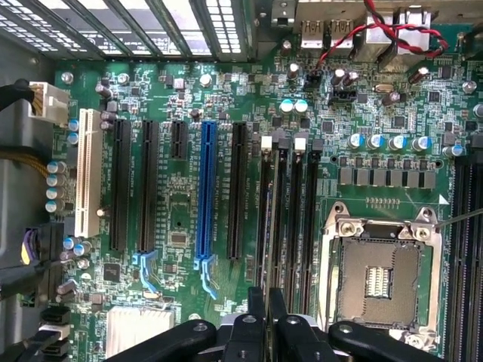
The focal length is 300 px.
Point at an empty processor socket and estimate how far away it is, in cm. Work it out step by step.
Location: (377, 280)
Edges: (340, 278), (415, 286)
Size in the image = √((415 - 340)² + (286 - 278)²) = 75 px
Physical size ≈ 4.9 cm
Depth = focal length × physical size / size in the image = 300 × 4.9 / 75 = 19.6 cm
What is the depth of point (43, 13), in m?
0.152
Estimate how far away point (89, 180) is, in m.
0.196
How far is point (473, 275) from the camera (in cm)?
18.7
